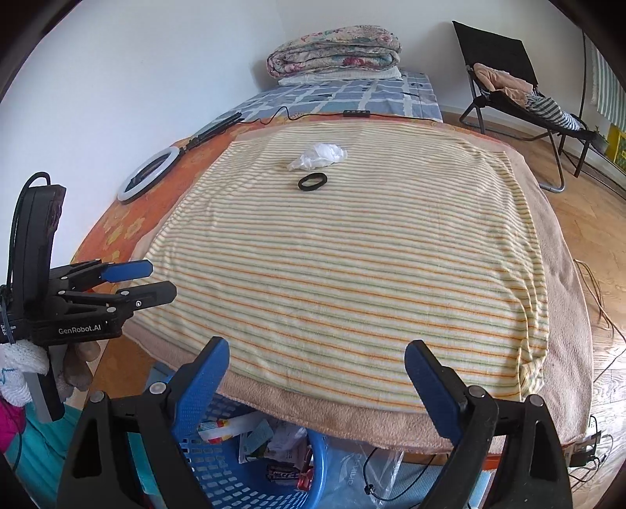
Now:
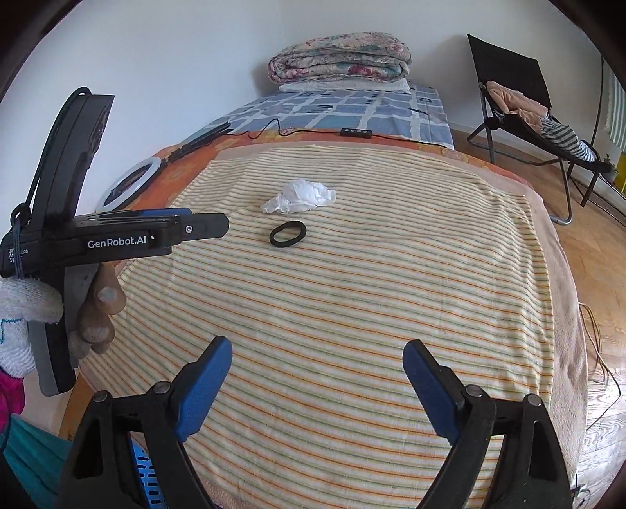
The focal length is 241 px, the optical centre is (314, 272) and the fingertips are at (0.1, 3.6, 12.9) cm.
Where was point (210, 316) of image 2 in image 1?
[254, 241]
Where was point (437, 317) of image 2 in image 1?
[436, 227]
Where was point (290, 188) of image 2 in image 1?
[310, 149]
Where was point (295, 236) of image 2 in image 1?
[319, 182]
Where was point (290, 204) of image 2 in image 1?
[312, 160]
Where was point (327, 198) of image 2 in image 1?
[341, 155]
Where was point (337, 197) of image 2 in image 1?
[348, 156]
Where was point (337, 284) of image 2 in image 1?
[357, 210]
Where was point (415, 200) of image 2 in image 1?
[410, 155]
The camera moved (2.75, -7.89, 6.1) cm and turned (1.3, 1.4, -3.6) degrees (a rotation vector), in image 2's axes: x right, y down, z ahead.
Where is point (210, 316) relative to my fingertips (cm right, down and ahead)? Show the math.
Match in image 1: (254, 241)
Lens distortion: small
With the camera's turn undone = (254, 241) rotated by (-1.3, -1.4, 3.6) degrees = (250, 242)
Shift in y = 242 - 316 = -74 px
Pixels from centre = 242 - 272 = -30 px
Depth = (focal length * move down - pixels from centre * move ahead) / shift = (241 * (-7.89) - (-30) * 6.1) / (-74) = (-1901.49 - (-183)) / (-74) = -1718.49 / (-74) = 23.2 cm
Right of the camera: about -10.9 cm
Down from the camera: about 4.6 cm
From the fingertips = (right, down, depth) - fingertips = (-10.9, 4.6, 23.2) - (0.1, 3.6, 12.9) = (-11.0, 1.0, 10.3) cm
If I closed now, would that point be between the fingertips? no
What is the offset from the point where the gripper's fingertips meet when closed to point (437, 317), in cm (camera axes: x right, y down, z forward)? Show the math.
Match in image 1: (436, 227)
Lens distortion: too large to triangulate
Estimated depth: about 19.4 cm
Right of the camera: about 11.1 cm
Down from the camera: about 4.1 cm
From the fingertips = (right, down, depth) - fingertips = (11.1, 4.1, 19.4) - (0.1, 3.6, 12.9) = (11.0, 0.5, 6.5) cm
If I closed now, would that point be between the fingertips? no
